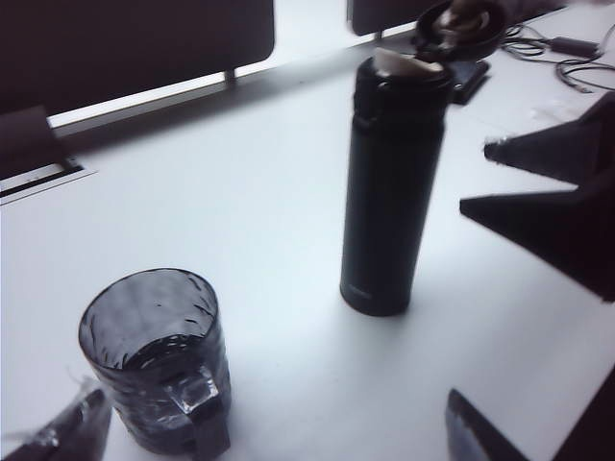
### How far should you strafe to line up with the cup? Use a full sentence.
The arm's lateral step to align the jaws with the cup is 11.0 cm to the left.

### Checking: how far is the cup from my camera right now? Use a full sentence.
Seen from the camera, the cup lies at a depth of 31.1 cm.

